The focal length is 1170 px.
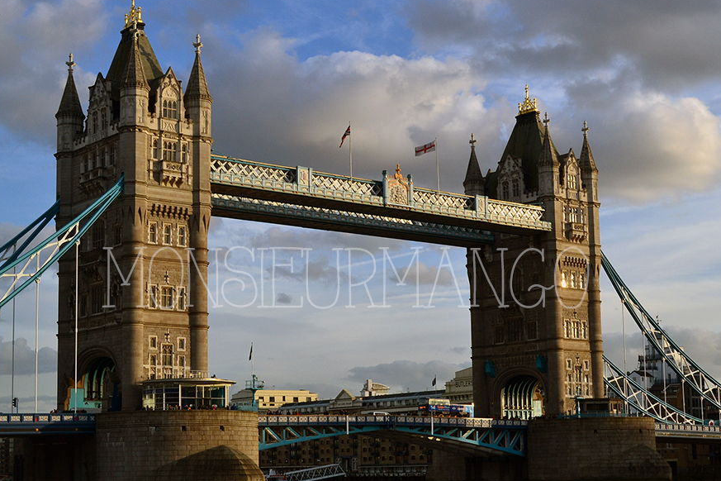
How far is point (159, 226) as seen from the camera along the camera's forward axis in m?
74.5

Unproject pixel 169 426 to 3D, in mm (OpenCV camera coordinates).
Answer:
(-10996, 10732, 66994)

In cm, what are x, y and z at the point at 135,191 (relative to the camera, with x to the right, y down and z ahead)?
(-1408, -308, 7317)

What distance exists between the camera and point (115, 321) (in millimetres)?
73998

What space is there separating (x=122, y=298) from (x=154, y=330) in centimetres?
282

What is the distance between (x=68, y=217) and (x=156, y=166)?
24.7 ft

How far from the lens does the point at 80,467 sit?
7063 cm

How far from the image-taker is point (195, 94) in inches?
3039

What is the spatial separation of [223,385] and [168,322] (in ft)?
20.6

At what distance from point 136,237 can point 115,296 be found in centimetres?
442

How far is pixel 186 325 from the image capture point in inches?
2945

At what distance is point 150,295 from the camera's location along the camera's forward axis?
7340 cm

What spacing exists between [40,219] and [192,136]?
11.4 meters

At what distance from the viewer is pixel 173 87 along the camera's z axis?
7688 cm

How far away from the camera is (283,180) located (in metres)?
80.0

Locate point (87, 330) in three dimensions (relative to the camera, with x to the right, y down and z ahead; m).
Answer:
(-18.00, 5.95, 76.67)

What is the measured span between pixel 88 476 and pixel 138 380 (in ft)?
21.1

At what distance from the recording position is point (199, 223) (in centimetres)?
7543
